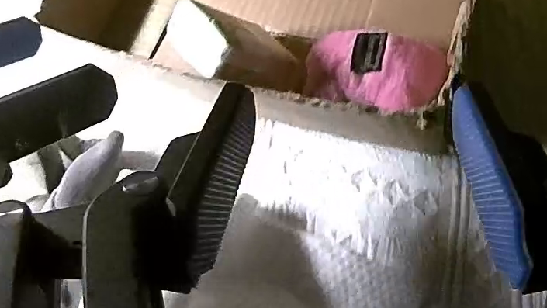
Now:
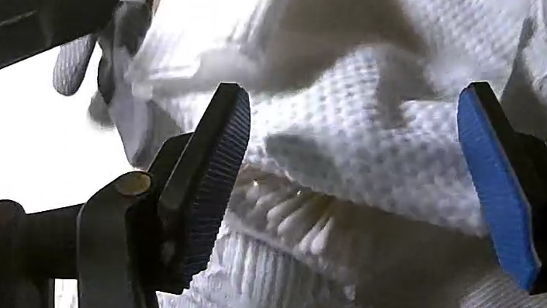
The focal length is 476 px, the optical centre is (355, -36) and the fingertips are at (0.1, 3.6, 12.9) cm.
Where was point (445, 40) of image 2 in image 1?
[350, 301]
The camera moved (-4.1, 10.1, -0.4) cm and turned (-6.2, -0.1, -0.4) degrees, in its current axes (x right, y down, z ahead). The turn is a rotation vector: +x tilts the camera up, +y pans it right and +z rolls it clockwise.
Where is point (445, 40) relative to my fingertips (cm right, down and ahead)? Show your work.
In image 1: (350, 301)
Lens distortion: too large to triangulate
Estimated depth ≈ 19.8 cm
Right of the camera = (x − centre x) × depth / focal length = (445 − 355) × 19.8 / 476 = 3.7 cm
Down from the camera = (y − centre y) × depth / focal length = (40 − (-36)) × 19.8 / 476 = 3.2 cm
From the fingertips = (right, down, depth) − fingertips = (3.7, 3.2, 19.8) − (0.1, 3.6, 12.9) = (3.6, -0.4, 6.9) cm
Between the fingers? no
